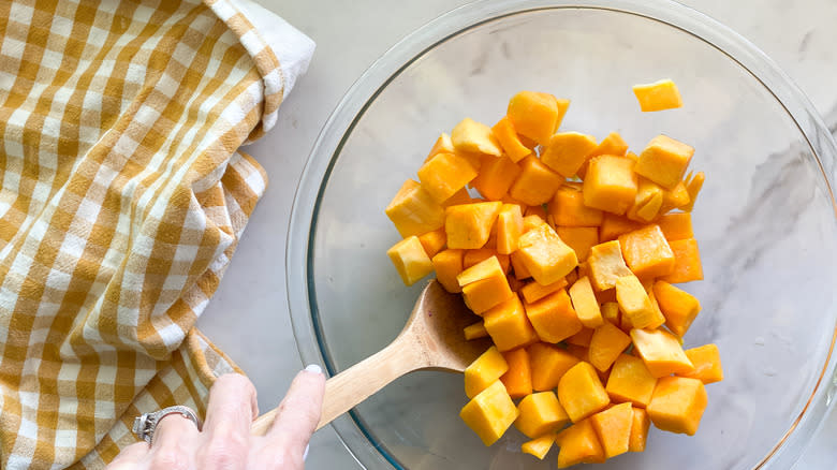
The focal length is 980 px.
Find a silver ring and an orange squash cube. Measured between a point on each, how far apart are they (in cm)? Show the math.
Silver ring: at (157, 416), depth ≈ 37.8 cm
Orange squash cube: at (489, 413), depth ≈ 39.1 cm
Gap in the image plane ≈ 12.9 cm
Depth gap = 39.1 - 37.8 = 1.3 cm
Straight-line distance = sqrt(gap in the image plane^2 + depth gap^2) = sqrt(12.9^2 + 1.3^2) = 13.0 cm
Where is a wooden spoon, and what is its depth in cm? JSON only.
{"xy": [402, 355], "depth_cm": 41.2}
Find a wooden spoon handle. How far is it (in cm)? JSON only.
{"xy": [357, 383], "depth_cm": 39.2}
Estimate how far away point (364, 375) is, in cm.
39.6
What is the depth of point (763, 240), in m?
0.44
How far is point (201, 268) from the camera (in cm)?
44.3
